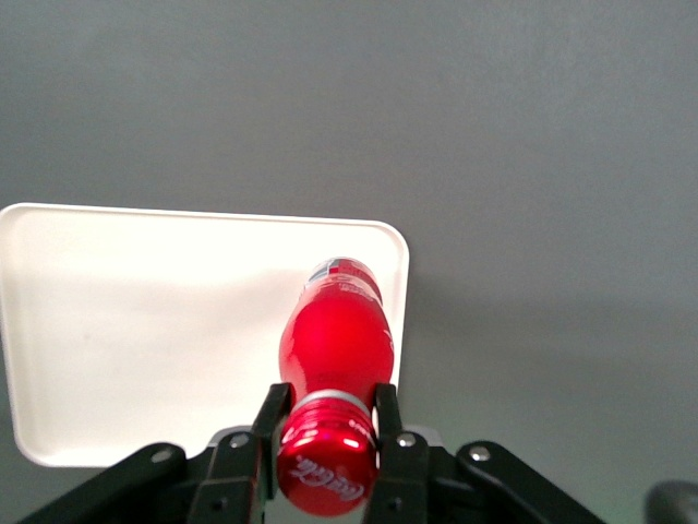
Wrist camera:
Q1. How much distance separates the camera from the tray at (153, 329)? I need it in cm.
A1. The depth is 39.7 cm.

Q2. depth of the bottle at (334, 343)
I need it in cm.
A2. Approximately 15.5 cm.

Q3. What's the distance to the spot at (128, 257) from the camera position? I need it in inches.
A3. Estimated at 15.0 in.

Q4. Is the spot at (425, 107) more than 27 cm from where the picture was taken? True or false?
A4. true

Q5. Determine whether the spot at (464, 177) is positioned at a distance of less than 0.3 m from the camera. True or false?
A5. false

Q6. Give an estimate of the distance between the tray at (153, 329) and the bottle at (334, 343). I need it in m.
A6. It's about 0.306 m.

